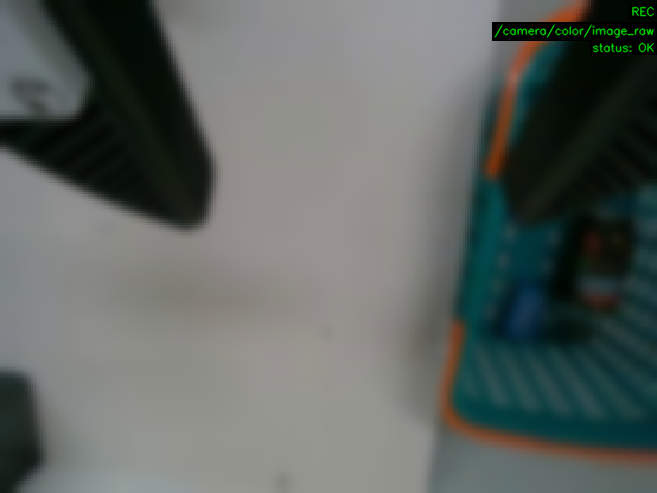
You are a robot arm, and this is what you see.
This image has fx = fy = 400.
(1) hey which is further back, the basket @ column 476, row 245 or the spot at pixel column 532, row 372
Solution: the spot at pixel column 532, row 372
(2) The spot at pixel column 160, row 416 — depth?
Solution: 47.6 cm
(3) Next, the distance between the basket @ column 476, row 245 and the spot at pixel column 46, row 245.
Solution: 43.8 cm
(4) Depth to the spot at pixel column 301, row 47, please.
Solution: 35.3 cm
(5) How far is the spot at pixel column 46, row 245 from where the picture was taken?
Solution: 42.7 cm
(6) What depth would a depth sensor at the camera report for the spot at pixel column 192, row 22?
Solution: 35.4 cm
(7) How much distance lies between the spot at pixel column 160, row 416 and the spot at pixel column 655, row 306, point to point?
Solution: 57.5 cm
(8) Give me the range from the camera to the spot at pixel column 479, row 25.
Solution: 33.6 cm
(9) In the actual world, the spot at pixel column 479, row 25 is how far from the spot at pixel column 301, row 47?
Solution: 15.4 cm
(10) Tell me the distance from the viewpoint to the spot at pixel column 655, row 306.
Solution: 43.1 cm
